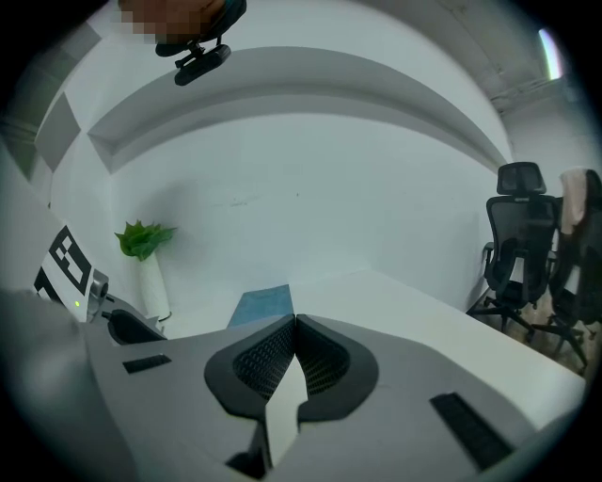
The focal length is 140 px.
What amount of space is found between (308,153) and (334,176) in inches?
4.27

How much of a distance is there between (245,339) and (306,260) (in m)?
0.37

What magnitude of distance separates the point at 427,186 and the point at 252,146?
717 millimetres

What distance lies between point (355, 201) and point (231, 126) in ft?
1.54

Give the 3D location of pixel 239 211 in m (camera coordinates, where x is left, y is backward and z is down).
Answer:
(0.175, -0.394, -0.094)

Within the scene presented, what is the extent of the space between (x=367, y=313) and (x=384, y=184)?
433mm

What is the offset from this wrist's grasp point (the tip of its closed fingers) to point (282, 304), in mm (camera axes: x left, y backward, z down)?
(34, -231, 99)

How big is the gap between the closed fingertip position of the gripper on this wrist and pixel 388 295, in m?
0.32

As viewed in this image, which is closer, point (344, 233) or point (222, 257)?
point (222, 257)

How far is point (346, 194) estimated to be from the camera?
0.43 metres

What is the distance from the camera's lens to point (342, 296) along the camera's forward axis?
1.151ft

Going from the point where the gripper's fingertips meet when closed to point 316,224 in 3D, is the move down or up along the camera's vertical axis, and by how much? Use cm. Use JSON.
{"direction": "up", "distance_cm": 11.0}

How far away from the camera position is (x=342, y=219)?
0.44m

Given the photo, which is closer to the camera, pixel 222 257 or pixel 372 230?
pixel 222 257

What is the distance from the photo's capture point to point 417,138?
1.465 feet

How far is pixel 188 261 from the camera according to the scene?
387mm

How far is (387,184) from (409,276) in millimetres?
391

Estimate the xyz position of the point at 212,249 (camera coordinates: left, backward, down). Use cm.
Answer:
(26.5, -39.5, 2.0)

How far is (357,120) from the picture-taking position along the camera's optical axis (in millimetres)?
404

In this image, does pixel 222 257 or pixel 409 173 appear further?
pixel 409 173

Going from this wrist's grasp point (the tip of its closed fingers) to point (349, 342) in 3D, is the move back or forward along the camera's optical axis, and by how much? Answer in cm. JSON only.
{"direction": "back", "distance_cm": 4.1}

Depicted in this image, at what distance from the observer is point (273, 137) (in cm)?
37.9

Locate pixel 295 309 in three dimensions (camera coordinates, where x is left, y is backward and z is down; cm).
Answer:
(0.8, -32.5, 15.9)

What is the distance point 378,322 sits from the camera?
236 millimetres

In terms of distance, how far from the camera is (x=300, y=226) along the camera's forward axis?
0.42m
